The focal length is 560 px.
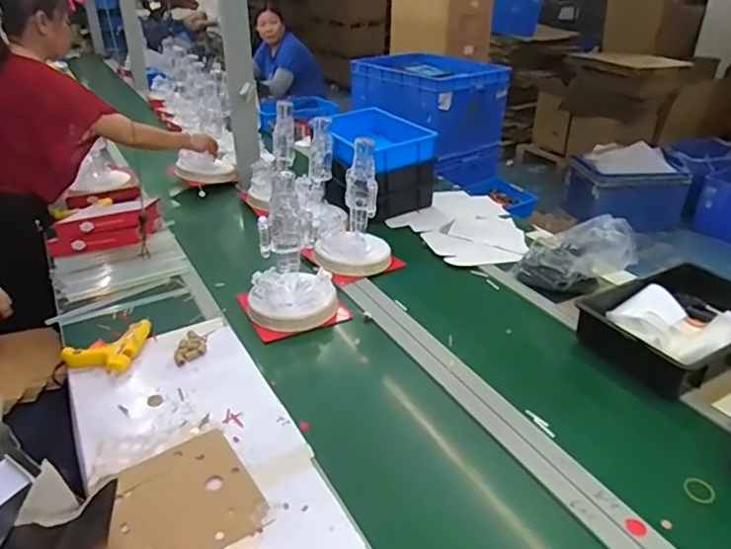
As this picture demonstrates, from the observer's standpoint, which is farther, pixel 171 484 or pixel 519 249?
pixel 519 249

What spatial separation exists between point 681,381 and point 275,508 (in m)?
0.777

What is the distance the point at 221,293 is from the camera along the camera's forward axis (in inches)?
57.94

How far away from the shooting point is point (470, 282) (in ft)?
4.915

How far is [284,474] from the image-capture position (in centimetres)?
92.7

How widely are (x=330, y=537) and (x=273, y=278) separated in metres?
0.629

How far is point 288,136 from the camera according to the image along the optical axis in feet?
6.149

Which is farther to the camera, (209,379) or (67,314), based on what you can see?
(67,314)

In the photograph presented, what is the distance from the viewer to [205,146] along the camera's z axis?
208.9cm

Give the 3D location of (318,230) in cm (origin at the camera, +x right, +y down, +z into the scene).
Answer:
(-12.9, -12.1, 154.5)

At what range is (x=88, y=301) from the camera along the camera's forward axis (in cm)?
143.8

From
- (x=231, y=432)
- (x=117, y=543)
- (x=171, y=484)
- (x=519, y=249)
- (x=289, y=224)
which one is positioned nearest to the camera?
(x=117, y=543)

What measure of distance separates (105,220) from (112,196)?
43.8cm

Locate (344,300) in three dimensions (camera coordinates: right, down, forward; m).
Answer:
(-0.052, 0.065, 1.386)

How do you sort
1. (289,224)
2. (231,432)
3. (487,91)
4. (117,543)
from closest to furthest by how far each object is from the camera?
1. (117,543)
2. (231,432)
3. (289,224)
4. (487,91)

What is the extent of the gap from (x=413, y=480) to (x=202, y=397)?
49.8 centimetres

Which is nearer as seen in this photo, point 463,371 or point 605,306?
point 463,371

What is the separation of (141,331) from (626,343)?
40.94 inches

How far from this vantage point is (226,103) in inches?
85.48

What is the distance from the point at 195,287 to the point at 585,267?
3.275 feet

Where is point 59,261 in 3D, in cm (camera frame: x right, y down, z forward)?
(-84.4, -3.7, 155.2)

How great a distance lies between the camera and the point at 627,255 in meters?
1.406

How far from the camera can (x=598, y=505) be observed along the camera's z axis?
878mm
